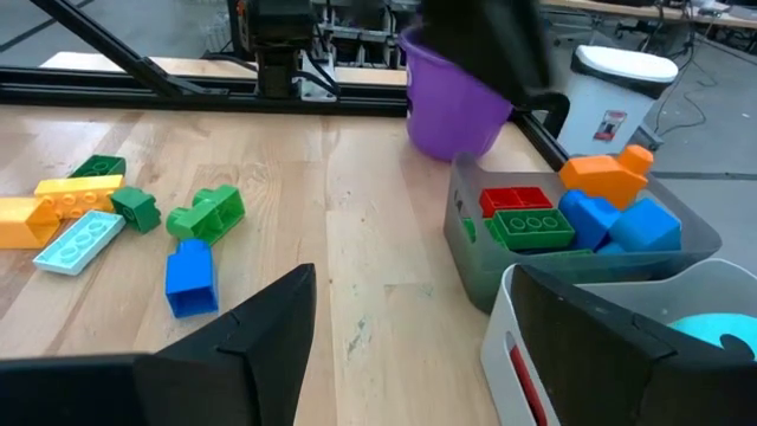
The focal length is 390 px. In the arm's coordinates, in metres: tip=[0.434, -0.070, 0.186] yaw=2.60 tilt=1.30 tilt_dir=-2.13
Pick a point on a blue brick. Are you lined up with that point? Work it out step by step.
Blue brick: pixel (191, 270)
Where the gripper would land, going straight down: below the picture
Gap right in the picture ≈ -0.139 m
Gap up in the picture ≈ 0.126 m
Picture right, in the arm's axes = (cos(yaw), sin(yaw)) = (cos(2.60), sin(2.60)) = (-0.857, 0.516)
Picture up, in the arm's axes = (-sin(yaw), cos(yaw)) = (-0.516, -0.857)
Move = gap right × picture right + gap up × picture up = -0.139 × (-0.857, 0.516) + 0.126 × (-0.516, -0.857) = (0.054, -0.180) m
Goal = tip + move = (0.434, -0.070) + (0.054, -0.180) = (0.488, -0.250) m
Distance to move = √(0.054² + (-0.180)²) = 0.188 m
Lined up (within 0.02 m)? 0.188 ≥ 0.02, so no
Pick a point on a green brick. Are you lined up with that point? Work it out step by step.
Green brick: pixel (532, 230)
Where the gripper would land, going straight down: below the picture
Gap right in the picture ≈ 0.131 m
Gap up in the picture ≈ 0.184 m
Picture right, in the arm's axes = (cos(yaw), sin(yaw)) = (cos(2.60), sin(2.60)) = (-0.857, 0.516)
Picture up, in the arm's axes = (-sin(yaw), cos(yaw)) = (-0.516, -0.857)
Move = gap right × picture right + gap up × picture up = 0.131 × (-0.857, 0.516) + 0.184 × (-0.516, -0.857) = (-0.207, -0.090) m
Goal = tip + move = (0.434, -0.070) + (-0.207, -0.090) = (0.227, -0.160) m
Distance to move = √((-0.207)² + (-0.090)²) = 0.226 m
Lined up (within 0.02 m)? 0.226 ≥ 0.02, so no
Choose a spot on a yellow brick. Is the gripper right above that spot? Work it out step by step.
Yellow brick: pixel (75, 195)
Where the gripper would land, going straight down: below the picture
Gap right in the picture ≈ -0.266 m
Gap up in the picture ≈ 0.197 m
Picture right, in the arm's axes = (cos(yaw), sin(yaw)) = (cos(2.60), sin(2.60)) = (-0.857, 0.516)
Picture up, in the arm's axes = (-sin(yaw), cos(yaw)) = (-0.516, -0.857)
Move = gap right × picture right + gap up × picture up = -0.266 × (-0.857, 0.516) + 0.197 × (-0.516, -0.857) = (0.126, -0.306) m
Goal = tip + move = (0.434, -0.070) + (0.126, -0.306) = (0.560, -0.376) m
Distance to move = √(0.126² + (-0.306)²) = 0.331 m
Lined up (within 0.02 m)? 0.331 ≥ 0.02, so no
